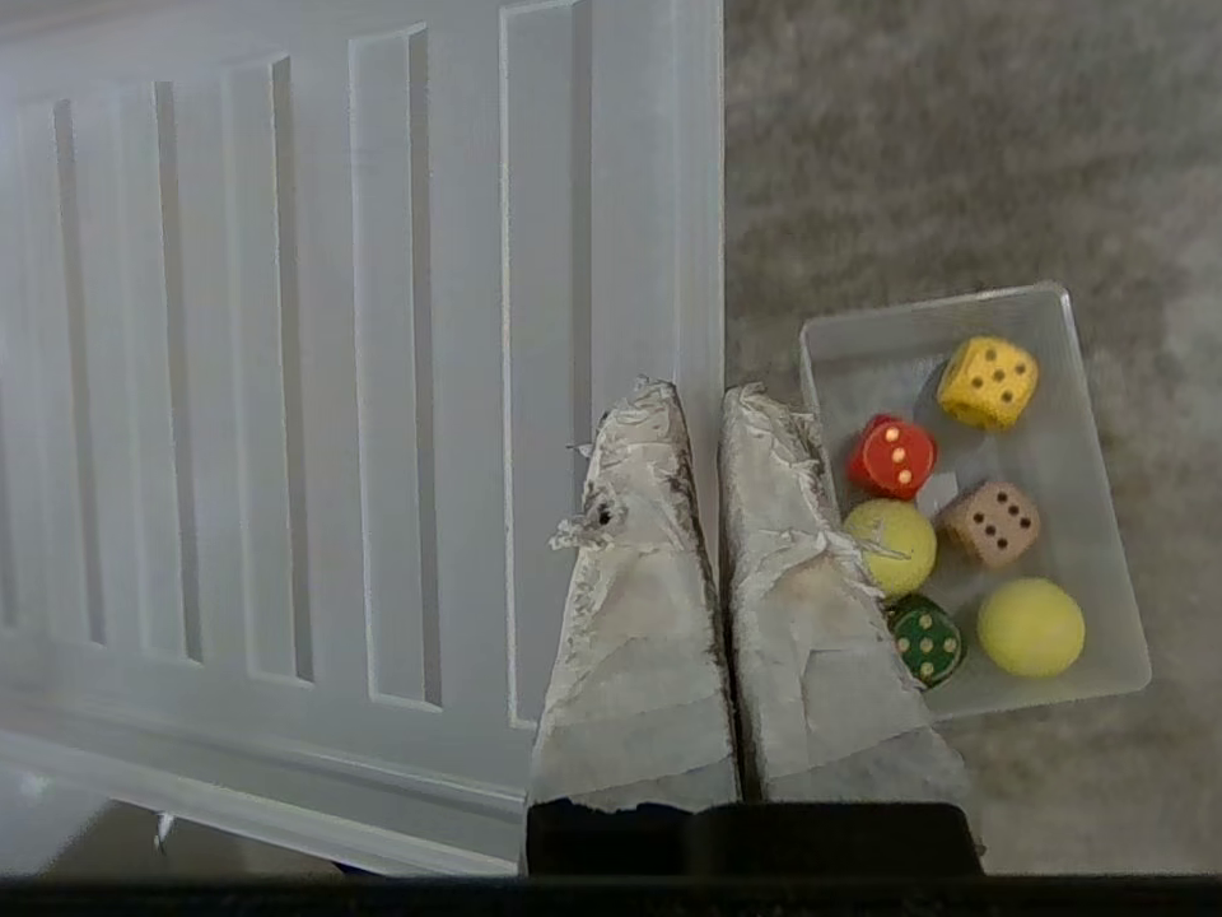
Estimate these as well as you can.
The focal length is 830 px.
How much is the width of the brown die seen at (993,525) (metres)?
0.053 metres
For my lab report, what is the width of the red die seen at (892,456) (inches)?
2.1 inches
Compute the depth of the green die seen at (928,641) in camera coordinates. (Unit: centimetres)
54.1 centimetres
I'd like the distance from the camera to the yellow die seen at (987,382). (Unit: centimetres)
56.1 centimetres
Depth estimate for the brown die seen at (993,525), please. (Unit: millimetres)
551 millimetres
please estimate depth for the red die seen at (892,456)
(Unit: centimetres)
55.8 centimetres
